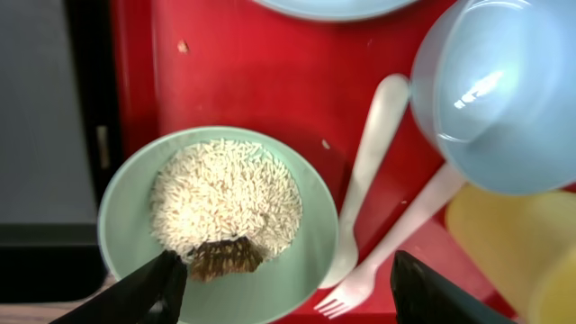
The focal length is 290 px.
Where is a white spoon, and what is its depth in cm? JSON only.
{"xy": [392, 93], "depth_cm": 17.8}
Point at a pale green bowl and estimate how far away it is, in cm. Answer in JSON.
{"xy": [248, 298], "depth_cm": 17.8}
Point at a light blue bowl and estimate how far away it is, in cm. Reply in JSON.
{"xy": [495, 70], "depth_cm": 17.9}
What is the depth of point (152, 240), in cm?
17.7
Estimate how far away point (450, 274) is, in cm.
23.2
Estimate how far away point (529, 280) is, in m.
0.14
